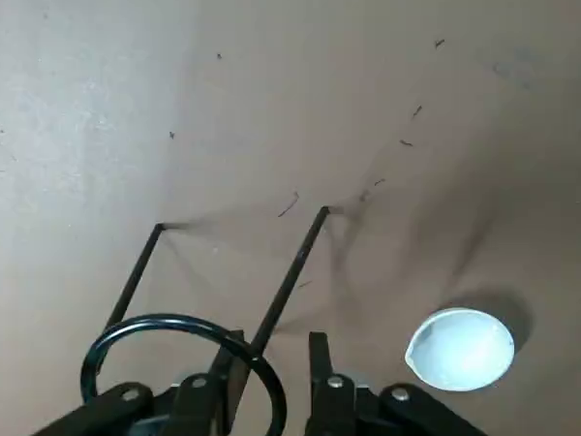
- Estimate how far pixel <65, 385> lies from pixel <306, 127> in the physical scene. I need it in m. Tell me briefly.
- Straight-line distance, pixel <306, 127> to pixel <65, 385>: 0.304 m.
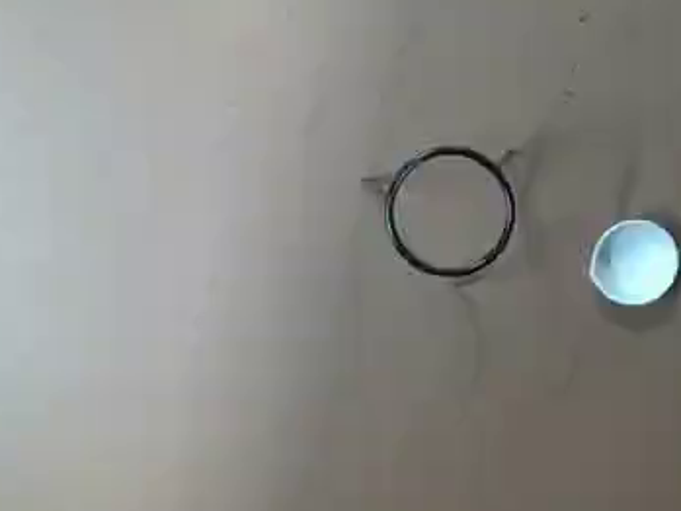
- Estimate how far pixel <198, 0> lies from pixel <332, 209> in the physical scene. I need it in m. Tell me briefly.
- Straight-line distance, pixel <332, 209> to pixel <198, 0>: 0.187 m.
